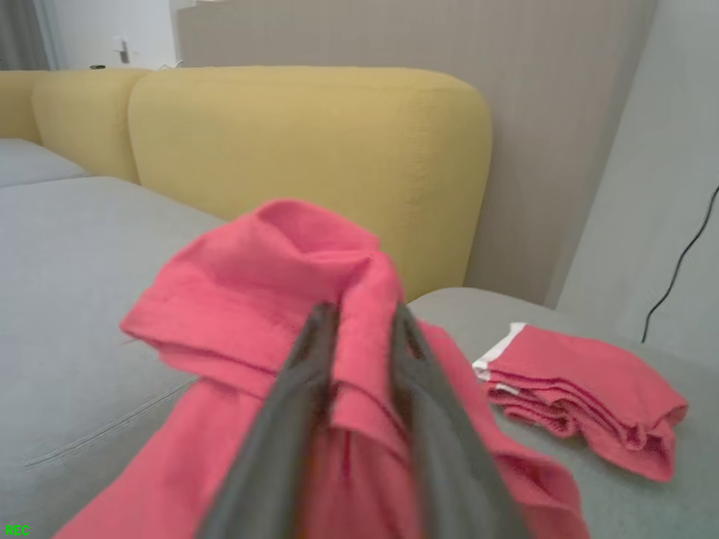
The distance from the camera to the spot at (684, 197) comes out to 81 cm.
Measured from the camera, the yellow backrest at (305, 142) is 71 cm away.
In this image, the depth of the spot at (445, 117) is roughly 61 cm.
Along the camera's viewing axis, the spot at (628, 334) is 95 cm out.
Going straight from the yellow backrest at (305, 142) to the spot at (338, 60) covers 43 cm.
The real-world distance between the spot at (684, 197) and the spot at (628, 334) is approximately 37 cm.
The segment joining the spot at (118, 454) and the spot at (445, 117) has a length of 64 cm.
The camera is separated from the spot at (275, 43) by 112 cm.
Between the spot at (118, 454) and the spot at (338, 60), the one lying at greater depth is the spot at (338, 60).
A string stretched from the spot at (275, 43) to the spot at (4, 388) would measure 111 cm.
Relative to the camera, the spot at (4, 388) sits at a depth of 36 cm.
